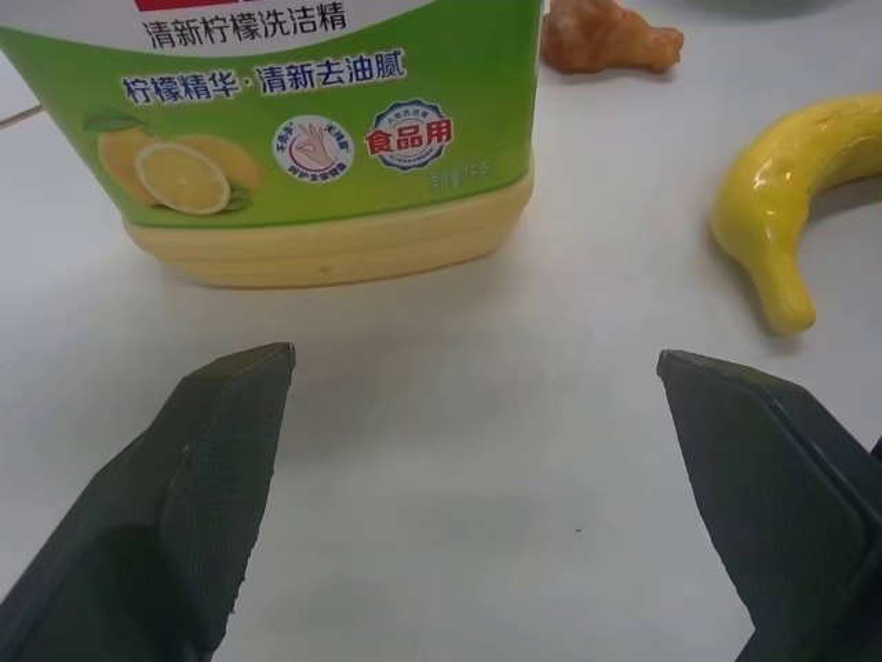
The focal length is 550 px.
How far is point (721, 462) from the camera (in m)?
0.081
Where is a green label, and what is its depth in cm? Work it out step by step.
Pixel: (316, 111)
Endpoints: (50, 113), (531, 113)
Span in pixels = 531 - 50 = 481 px
Actual span ≈ 12.7 cm
Distance = focal length · actual span / span in pixels = 550 · 12.7 / 481 = 14.5 cm
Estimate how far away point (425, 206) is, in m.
0.168
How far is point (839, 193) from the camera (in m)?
0.218
